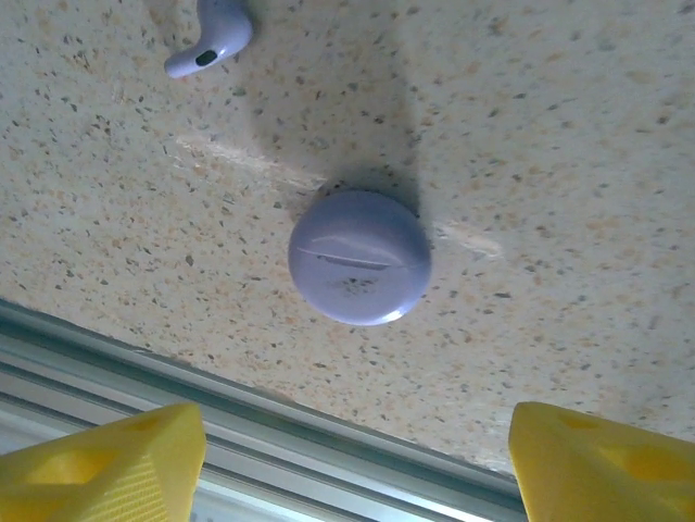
depth order the lilac case at (359,258) vs the spot at pixel (602,369) - farther: the spot at pixel (602,369)
the spot at pixel (124,505) distance from viewpoint: 6.3 cm
the spot at pixel (28,295) or the spot at pixel (320,85) nearer camera: the spot at pixel (320,85)
farther one between the spot at pixel (628,459) and the spot at pixel (577,402): the spot at pixel (577,402)
